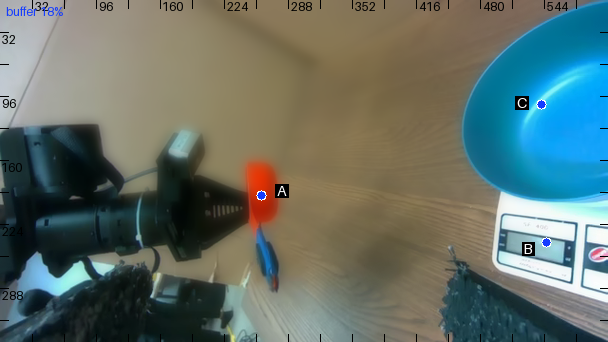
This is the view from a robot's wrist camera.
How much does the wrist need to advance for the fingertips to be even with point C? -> 244 millimetres
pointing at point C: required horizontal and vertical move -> 246 millimetres right, 1 millimetre up
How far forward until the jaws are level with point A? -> 178 millimetres
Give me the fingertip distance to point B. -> 315 millimetres
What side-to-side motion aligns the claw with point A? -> 38 millimetres left
